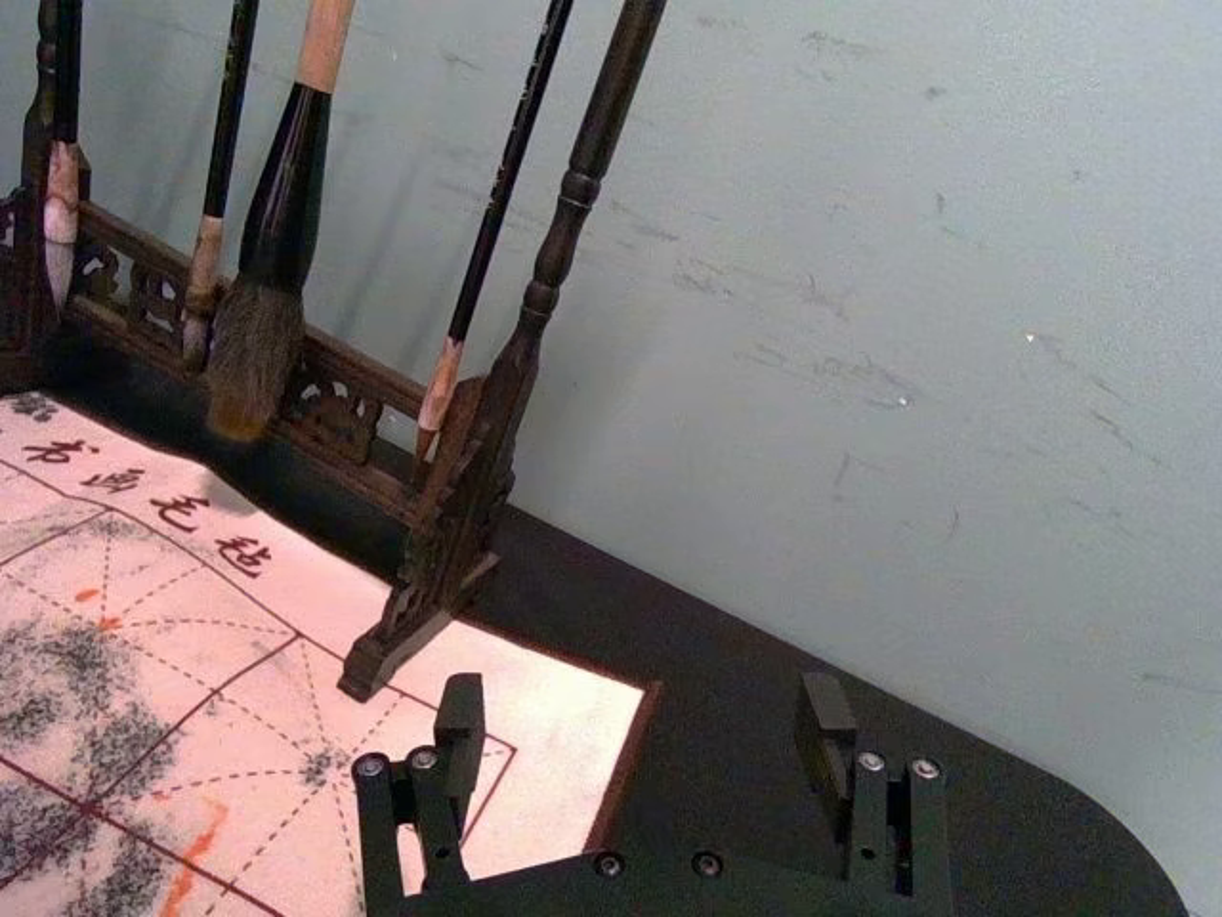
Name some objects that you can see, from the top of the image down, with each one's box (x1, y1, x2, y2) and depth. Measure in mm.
1. black calligraphy brush: [206, 0, 353, 441], 286 mm
2. dark wooden brush stand: [0, 0, 664, 701], 419 mm
3. black calligraphy brush: [183, 0, 260, 369], 308 mm
4. black calligraphy brush: [44, 0, 82, 311], 323 mm
5. white calligraphy felt mat: [0, 394, 642, 917], 247 mm

